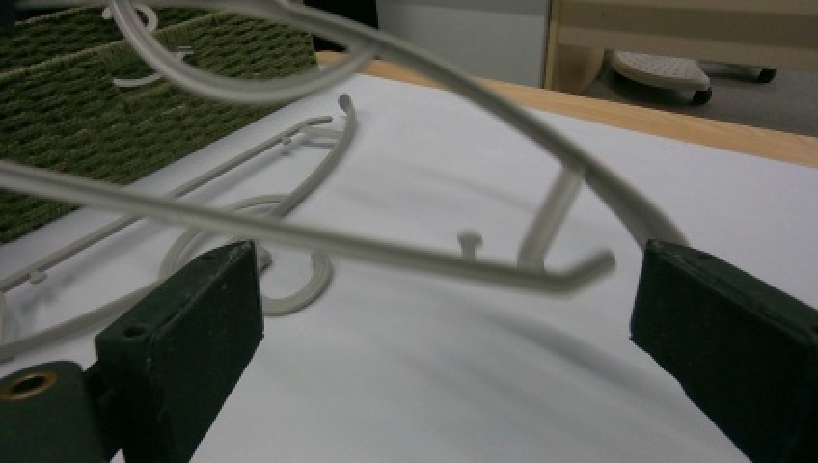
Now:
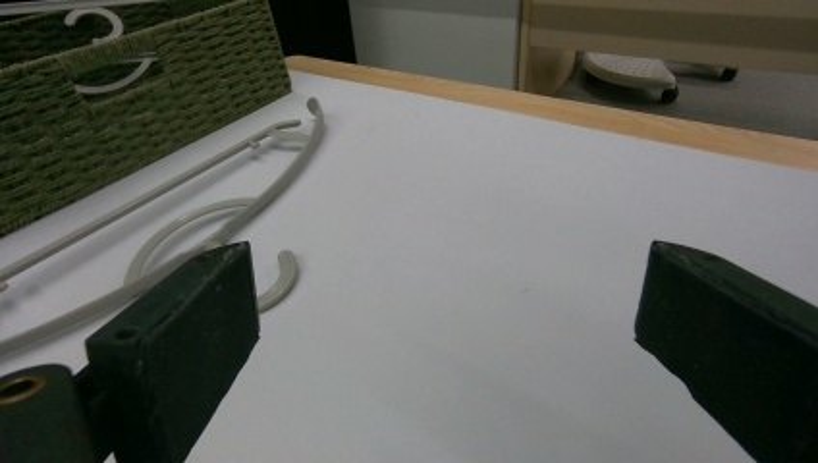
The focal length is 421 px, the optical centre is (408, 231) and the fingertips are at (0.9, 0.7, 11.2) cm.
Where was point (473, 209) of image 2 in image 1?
[508, 210]
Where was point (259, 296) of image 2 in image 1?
[291, 295]
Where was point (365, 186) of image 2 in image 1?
[398, 184]
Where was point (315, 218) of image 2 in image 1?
[348, 217]
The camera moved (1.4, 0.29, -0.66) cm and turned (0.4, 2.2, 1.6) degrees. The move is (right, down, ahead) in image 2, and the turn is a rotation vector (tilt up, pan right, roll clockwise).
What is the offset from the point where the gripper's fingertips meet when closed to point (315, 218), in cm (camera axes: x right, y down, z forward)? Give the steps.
Match in image 1: (348, 217)
Lens distortion: small
Corrected for the turn = (348, 217) rotated by (-0.4, -2.2, -1.6) degrees = (331, 222)
Parallax in x = 331 - 315 = 16 px
Pixels from centre = 331 - 408 = -77 px
Depth = (focal length × move right - pixels from centre × move ahead) / parallax = (421 × 1.4 - (-77) × (-0.66)) / 16 = (589.4 - 50.82) / 16 = 538.58 / 16 = 33.7 cm
Right of the camera = (x - centre x) × depth / focal length = (315 - 408) × 33.7 / 421 = -7.4 cm
Down from the camera = (y - centre y) × depth / focal length = (218 - 231) × 33.7 / 421 = -1.0 cm
Offset = (right, down, depth) - fingertips = (-7.4, -1.0, 33.7) - (0.9, 0.7, 11.2) = (-8.3, -1.7, 22.5) cm
Between the fingers? no
